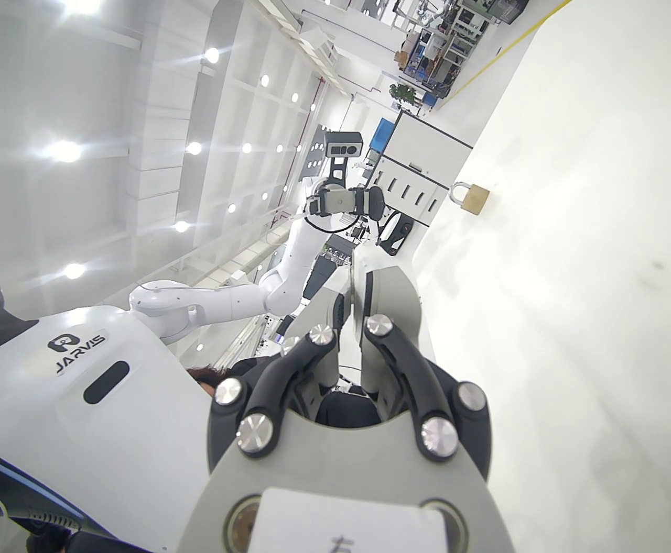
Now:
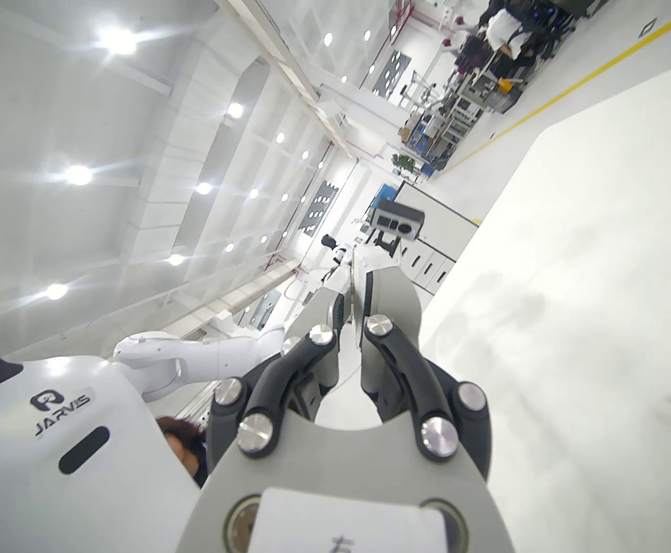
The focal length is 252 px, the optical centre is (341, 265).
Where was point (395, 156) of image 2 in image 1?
[393, 87]
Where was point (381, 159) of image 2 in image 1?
[378, 92]
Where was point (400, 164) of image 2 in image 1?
[400, 96]
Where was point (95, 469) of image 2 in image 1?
[120, 397]
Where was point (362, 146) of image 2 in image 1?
[356, 80]
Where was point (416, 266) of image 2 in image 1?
[420, 204]
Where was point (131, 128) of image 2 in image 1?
[107, 92]
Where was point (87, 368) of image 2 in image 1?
[104, 316]
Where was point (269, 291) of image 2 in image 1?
[278, 248]
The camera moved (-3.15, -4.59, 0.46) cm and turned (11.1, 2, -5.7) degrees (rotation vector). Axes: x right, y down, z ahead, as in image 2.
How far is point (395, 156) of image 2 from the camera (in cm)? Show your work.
Same point in image 1: (393, 87)
Lens distortion: small
With the camera's turn undone = (393, 87) rotated by (-11.1, -2, 5.7) degrees = (392, 158)
Disparity in x = 392 − 395 = -3 px, too small to triangulate
Estimated depth ≈ 608.7 cm
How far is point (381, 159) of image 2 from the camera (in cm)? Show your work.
Same point in image 1: (378, 92)
Lens distortion: small
With the camera's turn undone = (378, 92) rotated by (-11.1, -2, 5.7) degrees = (379, 160)
Disparity in x = 379 − 381 = -2 px, too small to triangulate
Estimated depth ≈ 631.9 cm
